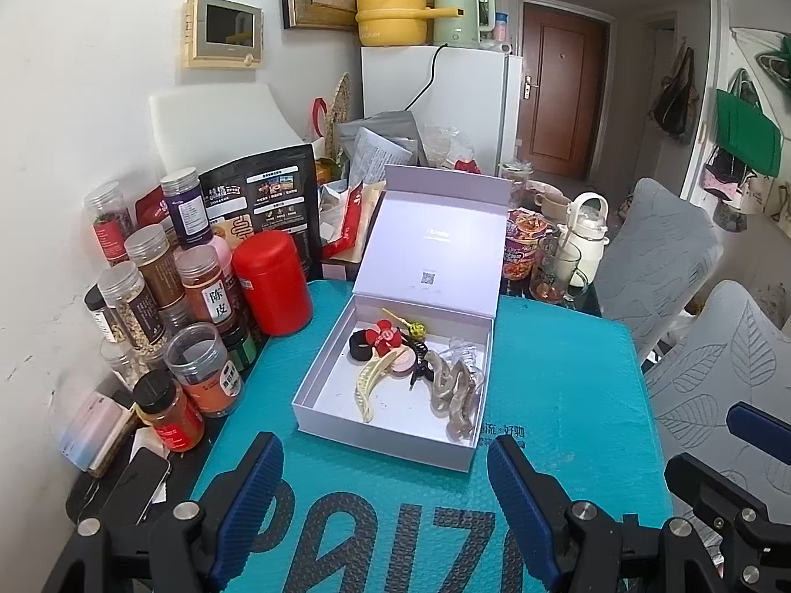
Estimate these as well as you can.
1. When shrinking the frame from the right edge only, which survives the crop longest, the red canister or the cream kettle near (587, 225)?
the red canister
2. If the cream kettle and the red canister traded places, would the red canister end up to the right or left of the cream kettle?
right
